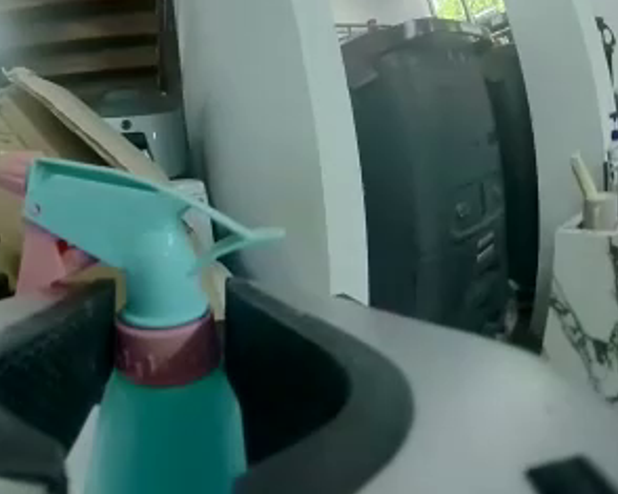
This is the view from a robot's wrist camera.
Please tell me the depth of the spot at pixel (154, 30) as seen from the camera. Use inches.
55.8 in
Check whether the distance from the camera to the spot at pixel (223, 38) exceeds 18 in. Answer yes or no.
Yes
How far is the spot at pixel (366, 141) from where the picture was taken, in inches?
33.1 in
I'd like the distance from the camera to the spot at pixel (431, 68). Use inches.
31.3 in
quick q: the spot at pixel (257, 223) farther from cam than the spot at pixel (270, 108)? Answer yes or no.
Yes
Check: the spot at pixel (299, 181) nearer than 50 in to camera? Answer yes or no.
Yes
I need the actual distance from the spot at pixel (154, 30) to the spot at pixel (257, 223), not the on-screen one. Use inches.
56.3 in
